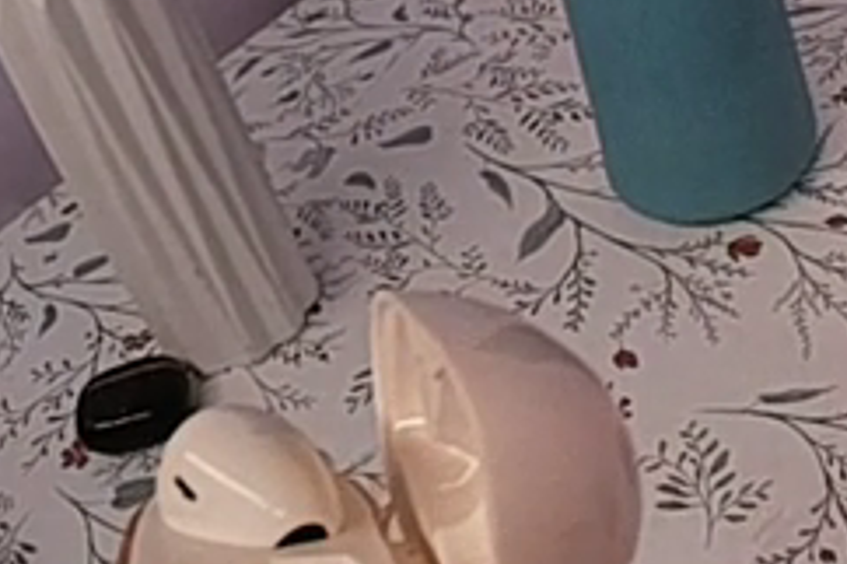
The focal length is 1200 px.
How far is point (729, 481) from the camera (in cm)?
37.2
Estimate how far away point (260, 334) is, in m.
0.529
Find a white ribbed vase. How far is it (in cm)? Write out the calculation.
Location: (103, 50)
Endpoints: (51, 149), (211, 62)
Span in pixels = √((211 − 51)² + (149 − 62)²) = 182 px
Real span ≈ 7.5 cm
Distance = focal length × real span / span in pixels = 1200 × 7.5 / 182 = 49.5 cm
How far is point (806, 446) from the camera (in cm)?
37.1
